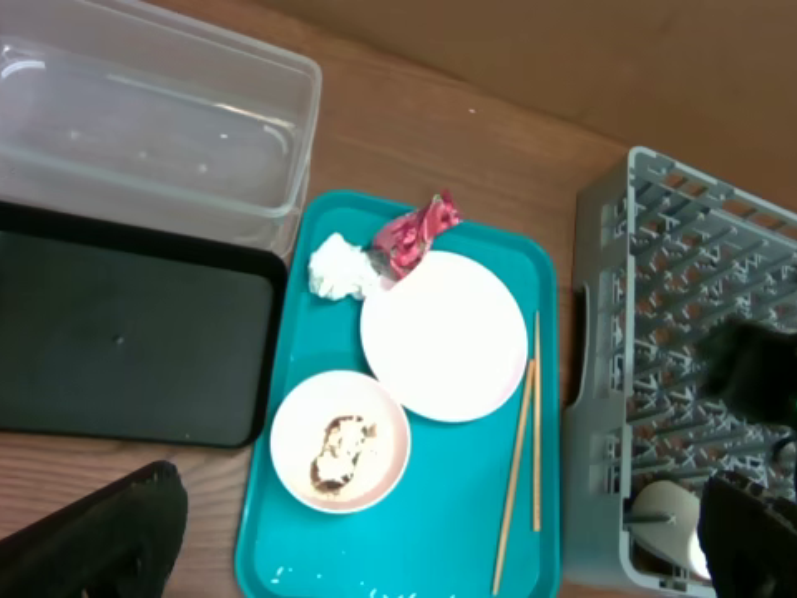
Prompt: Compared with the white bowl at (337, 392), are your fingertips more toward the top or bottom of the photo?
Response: Bottom.

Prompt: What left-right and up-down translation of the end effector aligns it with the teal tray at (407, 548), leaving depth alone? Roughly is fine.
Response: Left: 34 millimetres, down: 349 millimetres.

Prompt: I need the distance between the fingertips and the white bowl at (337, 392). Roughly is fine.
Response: About 410 millimetres.

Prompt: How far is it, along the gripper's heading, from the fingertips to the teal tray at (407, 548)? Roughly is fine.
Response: About 272 millimetres.

